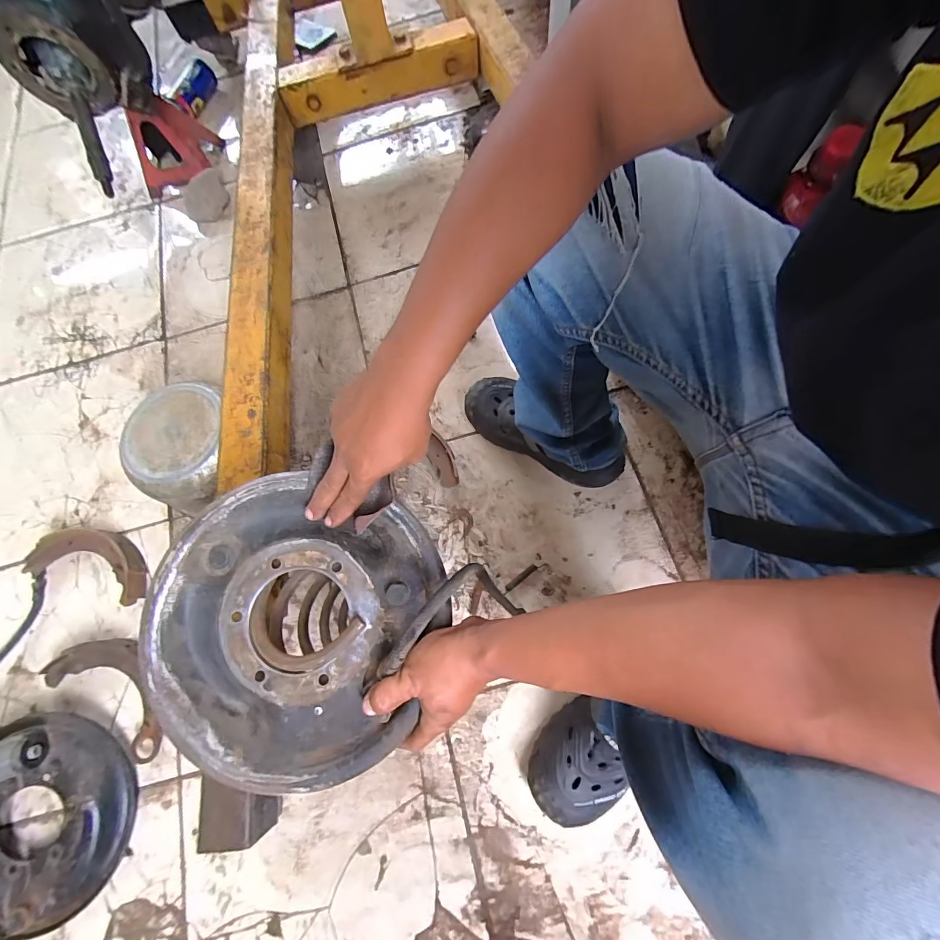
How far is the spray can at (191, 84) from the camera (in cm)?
103.5
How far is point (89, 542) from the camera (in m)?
0.69
